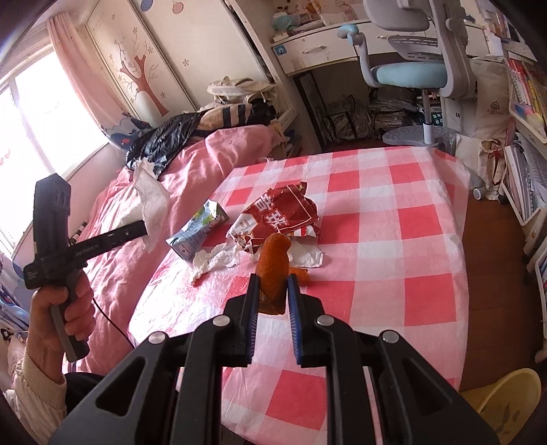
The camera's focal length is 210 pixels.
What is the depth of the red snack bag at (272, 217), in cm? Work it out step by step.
Physical size: about 12.8 cm
Endpoints: (229, 228), (316, 207)
Apparent size = sqrt((316 - 229)^2 + (228 - 207)^2) = 89 px
Distance from the camera = focal length * physical size / apparent size = 210 * 12.8 / 89 = 30.2 cm
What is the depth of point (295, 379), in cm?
16.6
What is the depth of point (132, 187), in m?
0.739
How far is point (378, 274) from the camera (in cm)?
20.8
